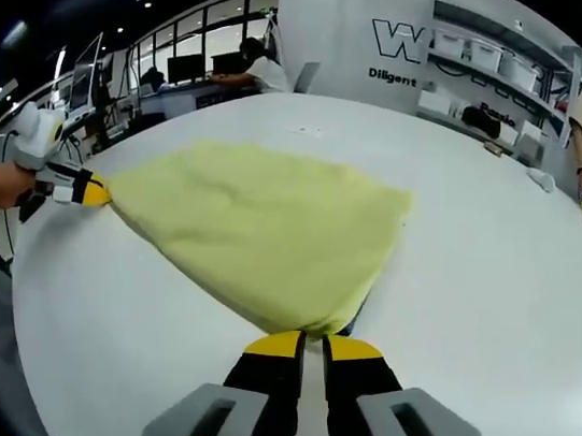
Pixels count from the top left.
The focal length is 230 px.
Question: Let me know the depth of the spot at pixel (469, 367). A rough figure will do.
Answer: 9 centimeters

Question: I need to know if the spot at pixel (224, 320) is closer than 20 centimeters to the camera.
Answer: Yes

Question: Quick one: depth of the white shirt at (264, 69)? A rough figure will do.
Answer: 173 centimeters

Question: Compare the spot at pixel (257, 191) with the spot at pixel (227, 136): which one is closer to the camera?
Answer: The spot at pixel (257, 191)

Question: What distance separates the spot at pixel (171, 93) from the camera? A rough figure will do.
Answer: 185 centimeters

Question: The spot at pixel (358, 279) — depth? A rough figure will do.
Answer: 14 centimeters

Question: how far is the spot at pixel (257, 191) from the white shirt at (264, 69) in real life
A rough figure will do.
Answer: 201 centimeters

